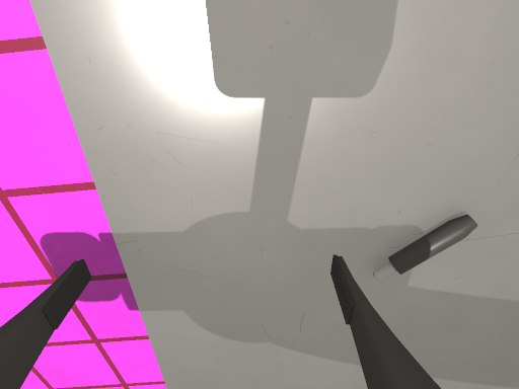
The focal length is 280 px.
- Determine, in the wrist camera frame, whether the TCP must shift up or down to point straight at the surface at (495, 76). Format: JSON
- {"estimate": "up"}
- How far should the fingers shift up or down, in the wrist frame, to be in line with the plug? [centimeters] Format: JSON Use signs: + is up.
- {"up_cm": 0.5}
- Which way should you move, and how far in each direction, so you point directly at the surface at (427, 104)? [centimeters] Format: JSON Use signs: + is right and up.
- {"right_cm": 8.3, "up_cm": 6.6}
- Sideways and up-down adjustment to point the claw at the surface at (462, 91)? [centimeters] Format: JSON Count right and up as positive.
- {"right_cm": 9.5, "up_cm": 7.1}
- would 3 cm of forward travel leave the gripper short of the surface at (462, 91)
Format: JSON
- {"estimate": false}
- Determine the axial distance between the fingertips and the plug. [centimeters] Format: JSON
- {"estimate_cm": 0.6}
